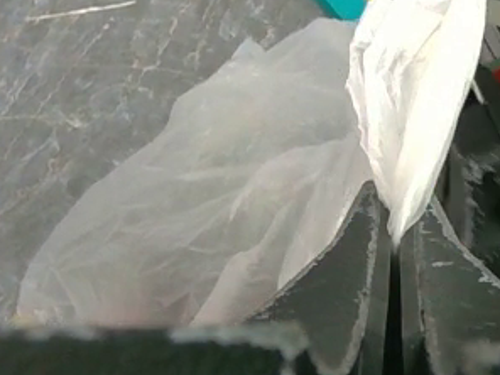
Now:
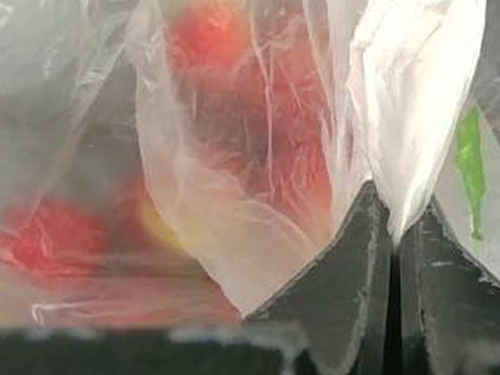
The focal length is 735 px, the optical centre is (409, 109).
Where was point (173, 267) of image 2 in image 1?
out of view
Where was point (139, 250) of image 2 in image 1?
out of view
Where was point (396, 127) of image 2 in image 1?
moved
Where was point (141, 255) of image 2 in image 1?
out of view
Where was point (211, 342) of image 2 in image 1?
on the gripper
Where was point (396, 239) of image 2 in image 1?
on the gripper
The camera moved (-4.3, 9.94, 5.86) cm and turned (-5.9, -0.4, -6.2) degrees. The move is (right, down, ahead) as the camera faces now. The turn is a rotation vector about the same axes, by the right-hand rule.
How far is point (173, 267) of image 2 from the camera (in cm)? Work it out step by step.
In image 1: out of view, so can't triangulate
Estimated depth ~ 27.2 cm
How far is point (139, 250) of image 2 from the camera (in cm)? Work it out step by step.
In image 1: out of view, so can't triangulate
Estimated depth ~ 27.3 cm
